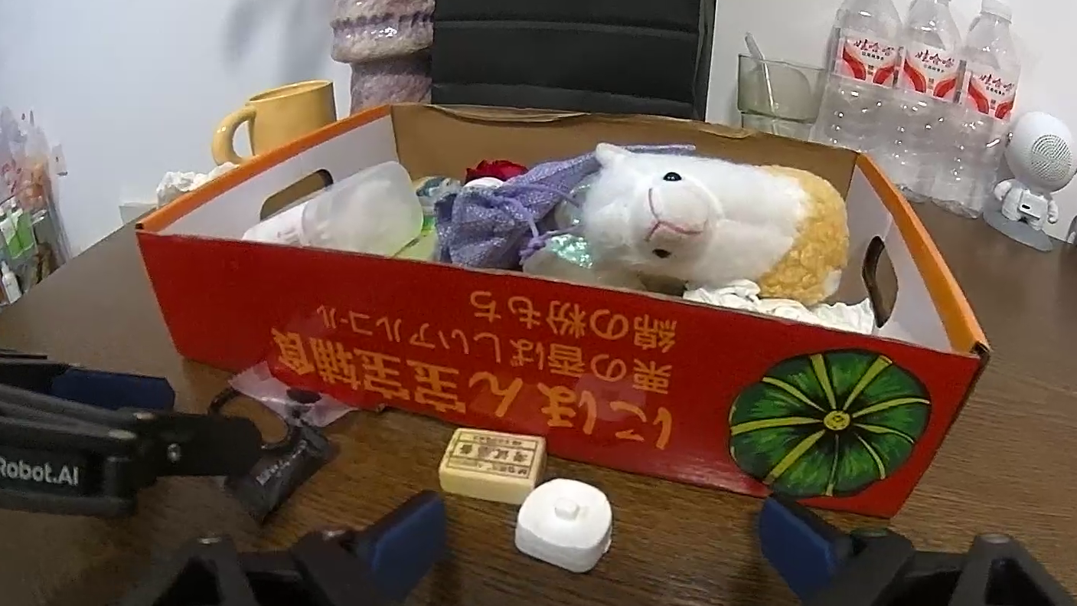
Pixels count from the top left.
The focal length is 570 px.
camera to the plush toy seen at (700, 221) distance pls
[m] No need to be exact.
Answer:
0.20 m
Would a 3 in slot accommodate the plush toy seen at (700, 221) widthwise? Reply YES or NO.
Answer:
YES
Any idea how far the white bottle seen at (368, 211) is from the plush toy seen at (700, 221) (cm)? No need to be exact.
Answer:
16 cm
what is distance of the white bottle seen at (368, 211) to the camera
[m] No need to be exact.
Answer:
0.25 m
